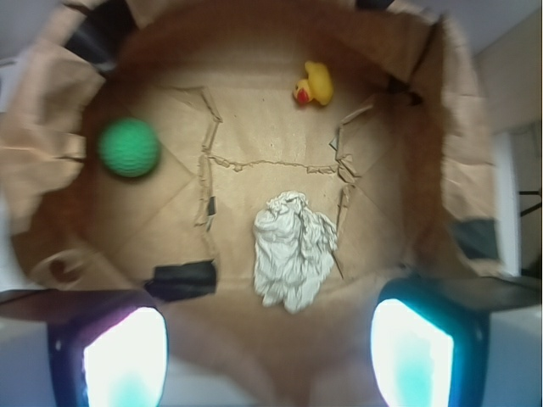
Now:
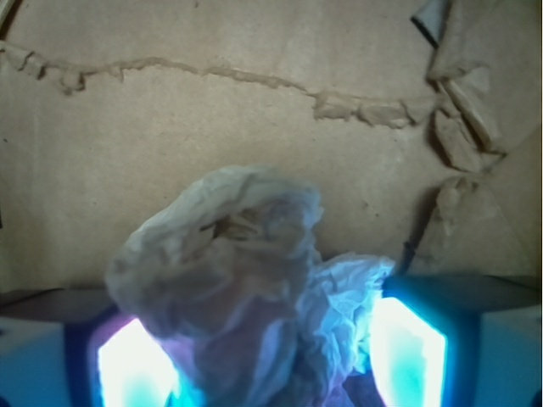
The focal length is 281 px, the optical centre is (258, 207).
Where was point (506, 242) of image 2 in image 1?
[368, 201]
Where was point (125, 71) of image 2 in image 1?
[253, 164]
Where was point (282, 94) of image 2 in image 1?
[297, 167]
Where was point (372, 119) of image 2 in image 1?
[322, 172]
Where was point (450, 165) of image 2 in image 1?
[345, 181]
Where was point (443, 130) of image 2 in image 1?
[341, 172]
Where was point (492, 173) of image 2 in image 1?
[358, 182]
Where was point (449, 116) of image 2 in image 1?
[342, 169]
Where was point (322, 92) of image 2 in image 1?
[308, 166]
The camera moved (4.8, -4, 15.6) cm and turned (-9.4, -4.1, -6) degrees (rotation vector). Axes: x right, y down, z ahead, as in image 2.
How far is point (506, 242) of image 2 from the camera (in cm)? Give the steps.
Match in image 1: (368, 201)
Lens distortion: too large to triangulate
Estimated depth ~ 6.3 cm
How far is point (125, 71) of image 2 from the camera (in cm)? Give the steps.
Match in image 1: (253, 164)
Lens distortion: small
With the camera's turn undone = (253, 164) rotated by (9.4, 4.1, 6) degrees = (281, 116)
Parallax in x = 281 - 125 = 156 px
Pixels from centre = 281 - 258 = 23 px
Depth = (focal length * move right - pixels from centre * move ahead) / parallax = (281 * 4.8 - 23 * 15.6) / 156 = (1348.8 - 358.8) / 156 = 990 / 156 = 6.3 cm
